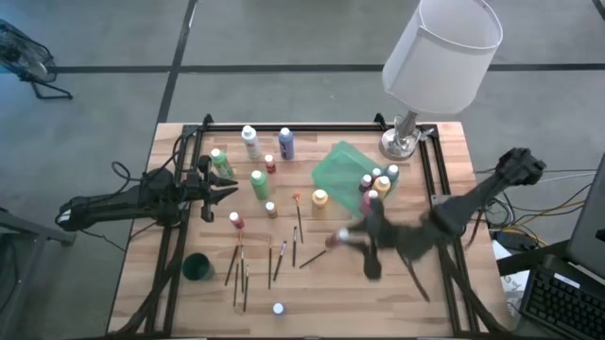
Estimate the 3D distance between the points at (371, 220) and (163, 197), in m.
0.555
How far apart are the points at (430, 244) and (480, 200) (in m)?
0.168
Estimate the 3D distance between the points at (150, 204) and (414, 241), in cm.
66.2
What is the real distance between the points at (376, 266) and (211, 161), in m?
0.546
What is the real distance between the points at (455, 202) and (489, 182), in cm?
8.6
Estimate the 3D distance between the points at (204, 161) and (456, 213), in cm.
64.9
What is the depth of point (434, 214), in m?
0.634
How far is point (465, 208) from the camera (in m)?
0.627
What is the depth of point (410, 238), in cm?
57.5
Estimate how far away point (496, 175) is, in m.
0.640
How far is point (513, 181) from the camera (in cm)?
63.0
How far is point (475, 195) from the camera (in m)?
0.635
